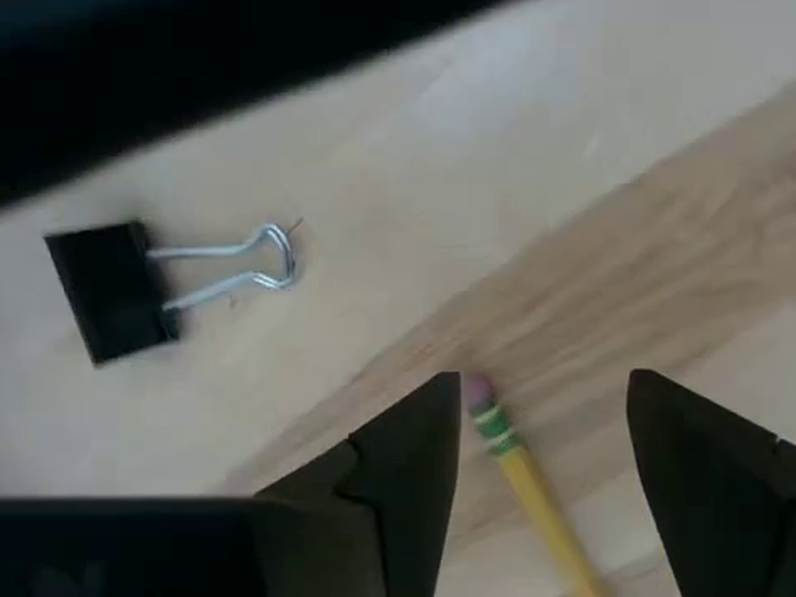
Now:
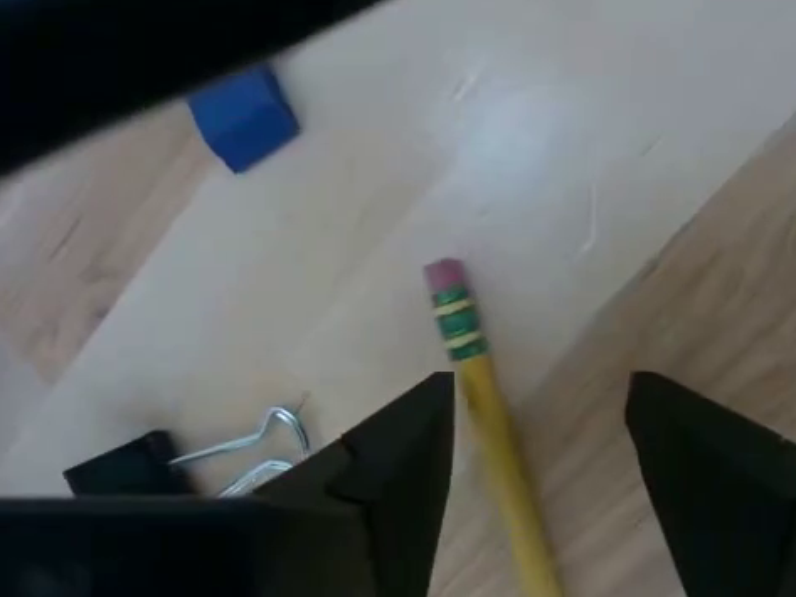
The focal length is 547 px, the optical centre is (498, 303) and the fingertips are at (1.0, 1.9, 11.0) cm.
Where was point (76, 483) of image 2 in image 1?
[59, 255]
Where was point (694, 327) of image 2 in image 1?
[654, 239]
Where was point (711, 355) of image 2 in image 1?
[659, 264]
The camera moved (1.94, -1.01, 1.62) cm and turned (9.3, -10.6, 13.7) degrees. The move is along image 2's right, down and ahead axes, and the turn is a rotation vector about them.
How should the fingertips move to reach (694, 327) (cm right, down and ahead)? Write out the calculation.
Match in image 1: (654, 239)
Lens distortion: small
With the camera's turn undone = (654, 239) rotated by (-9.3, 10.6, -13.7) degrees = (757, 276)
Parallax in x = 757 − 694 = 63 px
Pixels from centre = 757 − 498 = 259 px
Depth = (focal length × move right − pixels from centre × move ahead) / parallax = (547 × 1.94 − 259 × 1.62) / 63 = (1061.18 − 419.58) / 63 = 641.6 / 63 = 10.2 cm
Right of the camera = (x − centre x) × depth / focal length = (694 − 498) × 10.2 / 547 = 3.7 cm
Down from the camera = (y − centre y) × depth / focal length = (327 − 303) × 10.2 / 547 = 0.4 cm
From the fingertips = (right, down, depth) − fingertips = (3.7, 0.4, 10.2) − (1.0, 1.9, 11.0) = (2.7, -1.5, -0.8) cm
Would the fingertips close on that exact spot? maybe
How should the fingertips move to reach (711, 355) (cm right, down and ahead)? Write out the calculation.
Match in image 1: (659, 264)
Lens distortion: small
With the camera's turn undone = (659, 264) rotated by (-9.3, 10.6, -13.7) degrees = (771, 300)
Parallax in x = 771 − 711 = 60 px
Pixels from centre = 771 − 498 = 273 px
Depth = (focal length × move right − pixels from centre × move ahead) / parallax = (547 × 1.94 − 273 × 1.62) / 60 = (1061.18 − 442.26) / 60 = 618.92 / 60 = 10.3 cm
Right of the camera = (x − centre x) × depth / focal length = (711 − 498) × 10.3 / 547 = 4.0 cm
Down from the camera = (y − centre y) × depth / focal length = (355 − 303) × 10.3 / 547 = 1.0 cm
From the fingertips = (right, down, depth) − fingertips = (4.0, 1.0, 10.3) − (1.0, 1.9, 11.0) = (3.0, -0.9, -0.7) cm
Would the fingertips close on that exact spot? maybe
